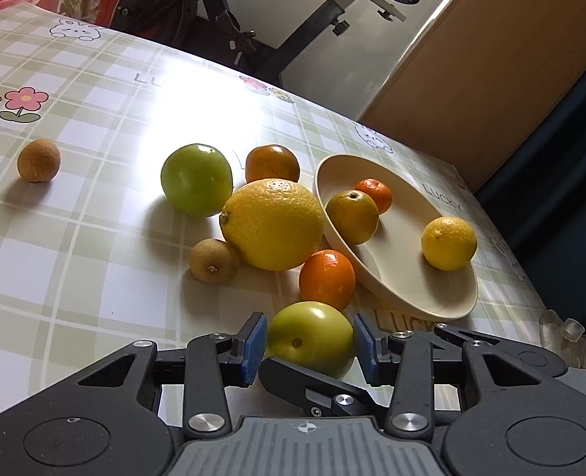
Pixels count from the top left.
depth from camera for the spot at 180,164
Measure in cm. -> approximately 19.3 centimeters
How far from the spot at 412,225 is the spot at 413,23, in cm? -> approximately 108.4 centimeters
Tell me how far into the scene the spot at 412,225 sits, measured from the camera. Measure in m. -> approximately 0.364 meters
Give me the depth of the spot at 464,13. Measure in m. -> approximately 0.503 meters
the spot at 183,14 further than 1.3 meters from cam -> no
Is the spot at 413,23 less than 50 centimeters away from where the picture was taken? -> no
